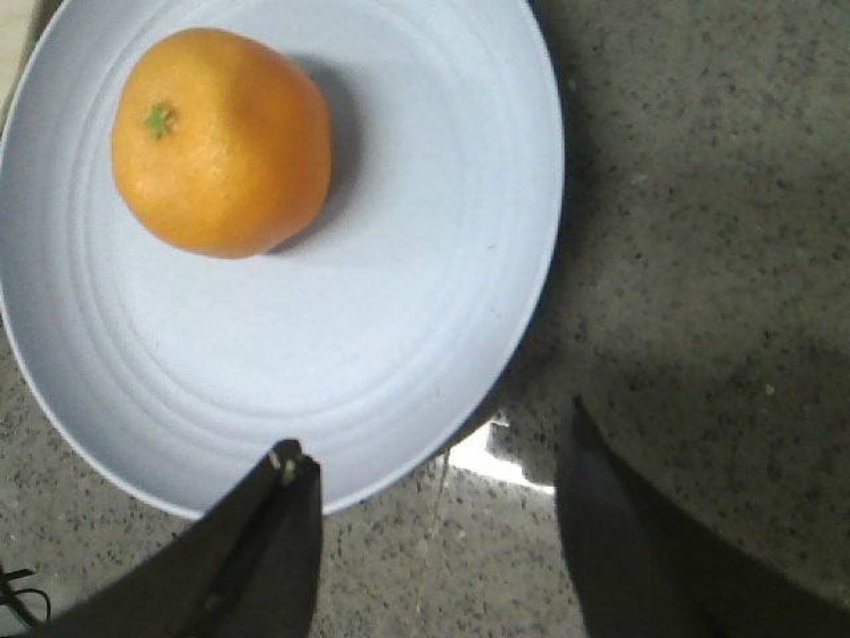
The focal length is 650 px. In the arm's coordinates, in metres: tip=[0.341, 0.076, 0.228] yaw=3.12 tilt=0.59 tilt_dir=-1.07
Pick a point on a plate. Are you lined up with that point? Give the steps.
Plate: at (355, 339)
Where the gripper would land: (539, 442)
Error right in the image ≈ -0.064 m
Error up in the image ≈ 0.037 m
Image right, in the arm's axes = (cos(yaw), sin(yaw)) = (cos(3.12), sin(3.12)) = (-1.000, 0.022)
Image up, in the arm's axes = (-sin(yaw), cos(yaw)) = (-0.022, -1.000)
Move = error right × image right + error up × image up = -0.064 × (-1.000, 0.022) + 0.037 × (-0.022, -1.000) = (0.063, -0.038) m
Target = tip + move = (0.341, 0.076) + (0.063, -0.038) = (0.404, 0.038) m
Length of the move = √(0.063² + (-0.038)²) = 0.074 m
Lined up (within 0.02 m)? 0.074 ≥ 0.02, so no
